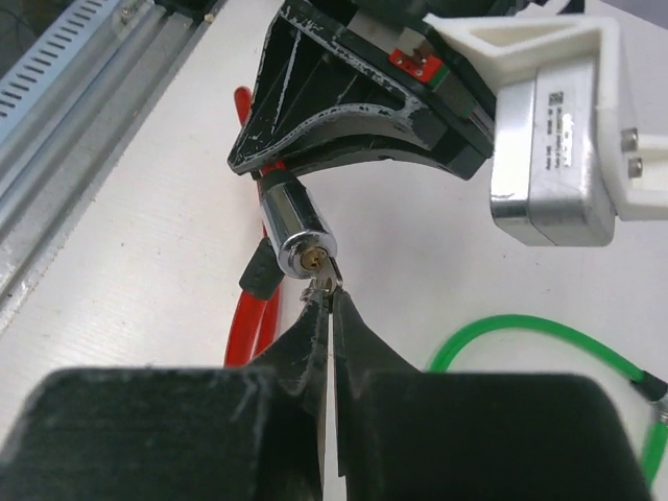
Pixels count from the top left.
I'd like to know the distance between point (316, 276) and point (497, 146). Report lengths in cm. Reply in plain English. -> The segment joining point (316, 276) and point (497, 146) has a length of 8.2 cm.
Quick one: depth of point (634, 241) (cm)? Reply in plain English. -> Seen from the camera, point (634, 241) lies at a depth of 42.9 cm.
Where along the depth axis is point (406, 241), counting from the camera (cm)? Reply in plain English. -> The camera is separated from point (406, 241) by 37.6 cm.
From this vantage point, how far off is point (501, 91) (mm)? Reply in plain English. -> Measured from the camera, point (501, 91) is 109 mm away.
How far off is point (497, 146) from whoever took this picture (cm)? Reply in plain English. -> The depth of point (497, 146) is 10.8 cm.
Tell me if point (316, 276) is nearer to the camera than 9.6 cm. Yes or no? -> No
